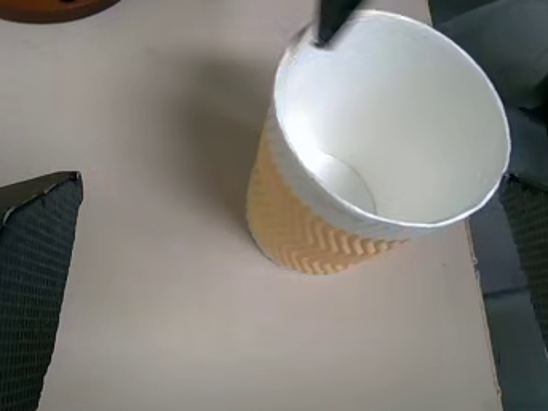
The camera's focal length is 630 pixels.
* **the spot at pixel 345,299 z distance from camera:** 0.263 m.
* **the spot at pixel 317,357 z distance from camera:** 0.252 m.
* **the spot at pixel 449,106 z distance from camera:** 0.215 m.
* **the spot at pixel 480,71 z distance from camera:** 0.204 m.
* **the spot at pixel 133,149 z distance from camera:** 0.262 m.
* **the spot at pixel 540,99 z distance from camera:** 0.466 m.
* **distance from camera to the spot at pixel 432,122:** 0.224 m.
